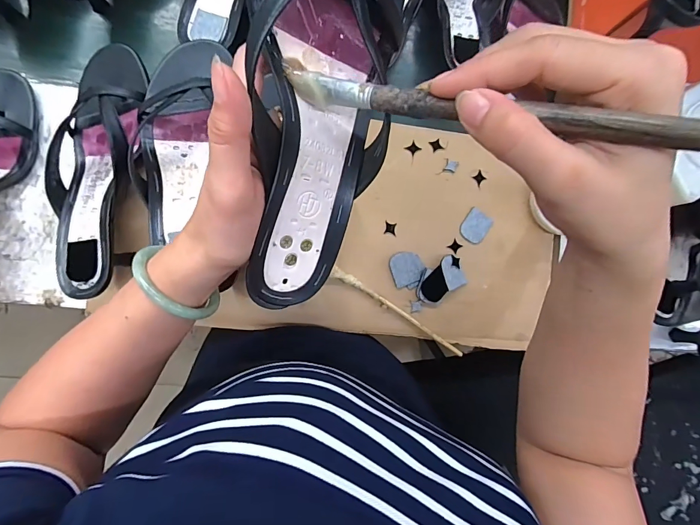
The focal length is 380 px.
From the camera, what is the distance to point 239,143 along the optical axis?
0.182 meters

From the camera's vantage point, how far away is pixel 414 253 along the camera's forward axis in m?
0.444

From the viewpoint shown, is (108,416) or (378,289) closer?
(108,416)

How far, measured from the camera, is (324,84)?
0.203 meters

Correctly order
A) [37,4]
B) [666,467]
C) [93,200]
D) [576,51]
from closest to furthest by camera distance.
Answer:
[576,51] < [93,200] < [37,4] < [666,467]

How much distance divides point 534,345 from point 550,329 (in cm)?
3.1

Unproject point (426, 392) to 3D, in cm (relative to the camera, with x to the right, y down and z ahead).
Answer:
(13.1, 22.3, 64.8)

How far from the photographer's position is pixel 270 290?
0.242m

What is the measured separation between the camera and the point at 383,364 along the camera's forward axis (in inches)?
18.54

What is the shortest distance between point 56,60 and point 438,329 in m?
0.538

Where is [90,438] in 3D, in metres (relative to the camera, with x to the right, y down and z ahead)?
(-0.178, 0.121, 0.263)

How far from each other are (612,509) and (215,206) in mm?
329

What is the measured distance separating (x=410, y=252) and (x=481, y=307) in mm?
113

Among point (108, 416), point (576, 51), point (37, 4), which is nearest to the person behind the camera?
point (576, 51)

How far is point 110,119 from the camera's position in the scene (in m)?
0.345

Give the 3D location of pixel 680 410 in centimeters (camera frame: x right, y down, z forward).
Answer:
(52.1, 23.3, 58.7)

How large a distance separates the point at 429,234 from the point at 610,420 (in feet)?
0.821

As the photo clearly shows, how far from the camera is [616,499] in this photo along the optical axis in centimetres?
26.6

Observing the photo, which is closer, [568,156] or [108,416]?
[568,156]

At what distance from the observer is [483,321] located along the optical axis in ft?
1.510

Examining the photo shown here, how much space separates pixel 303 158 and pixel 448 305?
0.295 meters

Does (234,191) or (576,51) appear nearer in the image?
(576,51)

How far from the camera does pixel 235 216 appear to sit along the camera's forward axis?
0.641ft
